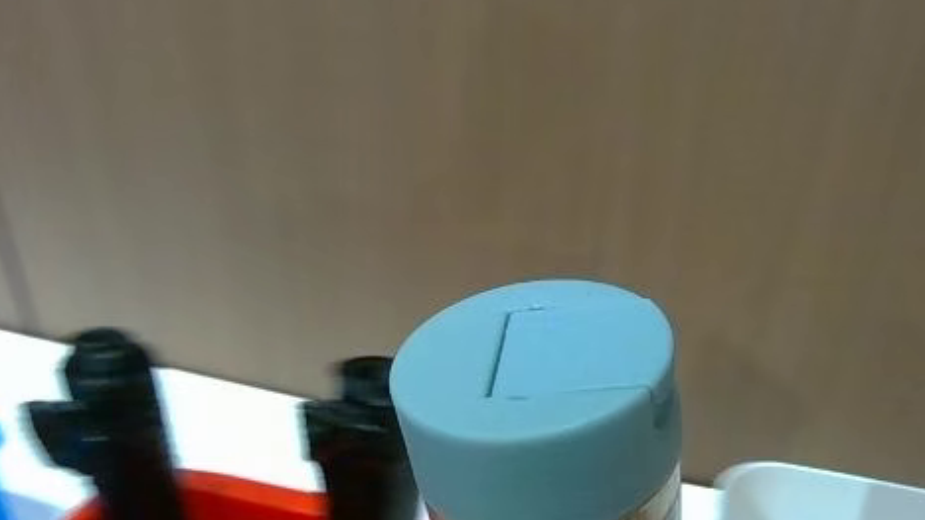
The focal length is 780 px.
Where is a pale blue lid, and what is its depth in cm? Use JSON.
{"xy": [536, 400], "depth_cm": 11.2}
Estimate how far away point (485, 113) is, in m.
0.44
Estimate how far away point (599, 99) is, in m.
0.42
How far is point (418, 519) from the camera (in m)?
0.33
